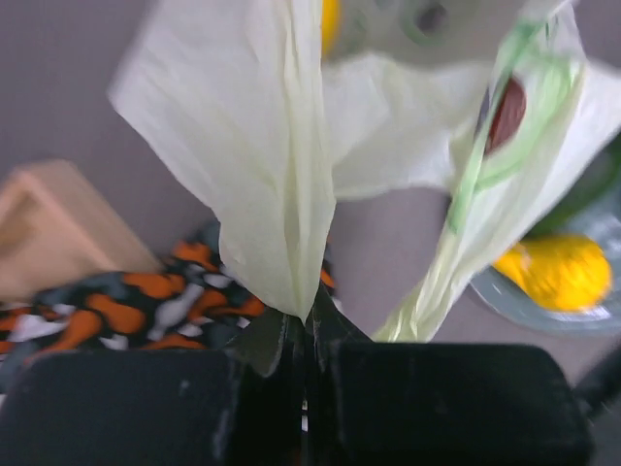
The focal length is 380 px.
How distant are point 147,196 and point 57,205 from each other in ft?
0.266

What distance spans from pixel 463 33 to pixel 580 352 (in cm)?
31.8

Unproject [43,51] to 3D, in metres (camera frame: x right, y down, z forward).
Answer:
(-0.262, -0.179, 0.369)

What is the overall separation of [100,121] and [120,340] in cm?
21.7

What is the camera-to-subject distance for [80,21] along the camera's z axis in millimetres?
352

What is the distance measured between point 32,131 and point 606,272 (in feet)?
1.794

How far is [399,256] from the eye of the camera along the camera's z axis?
370 millimetres

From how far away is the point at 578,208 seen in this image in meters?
0.279

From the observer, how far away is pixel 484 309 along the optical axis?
37.2cm

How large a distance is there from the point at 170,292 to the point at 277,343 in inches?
12.38

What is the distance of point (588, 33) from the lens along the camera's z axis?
28.3 centimetres

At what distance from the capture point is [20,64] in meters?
0.377

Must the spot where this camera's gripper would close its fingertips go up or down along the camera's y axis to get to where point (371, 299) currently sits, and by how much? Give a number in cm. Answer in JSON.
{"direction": "down", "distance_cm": 4.8}

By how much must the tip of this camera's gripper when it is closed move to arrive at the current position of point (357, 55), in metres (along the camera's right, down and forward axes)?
(0.042, -0.168, 0.168)

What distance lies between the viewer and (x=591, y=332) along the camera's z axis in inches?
13.39

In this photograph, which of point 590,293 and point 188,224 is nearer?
point 590,293

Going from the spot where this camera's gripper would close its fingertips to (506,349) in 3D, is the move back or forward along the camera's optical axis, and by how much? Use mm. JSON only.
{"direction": "back", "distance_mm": 115}

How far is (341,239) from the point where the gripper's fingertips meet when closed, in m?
0.229

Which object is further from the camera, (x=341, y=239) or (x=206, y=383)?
(x=341, y=239)

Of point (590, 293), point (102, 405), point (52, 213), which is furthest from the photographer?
point (52, 213)

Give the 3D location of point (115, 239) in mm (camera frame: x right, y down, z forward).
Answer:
(-205, 4, 397)

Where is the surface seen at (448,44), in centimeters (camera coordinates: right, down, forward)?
(11.0, -15.3, 30.2)

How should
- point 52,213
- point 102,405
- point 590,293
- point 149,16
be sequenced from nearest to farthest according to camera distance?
point 102,405, point 590,293, point 149,16, point 52,213

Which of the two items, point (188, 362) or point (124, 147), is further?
point (124, 147)

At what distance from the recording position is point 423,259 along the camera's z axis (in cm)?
36.7

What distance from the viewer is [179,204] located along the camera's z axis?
0.396m

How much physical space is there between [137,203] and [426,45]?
12.58 inches
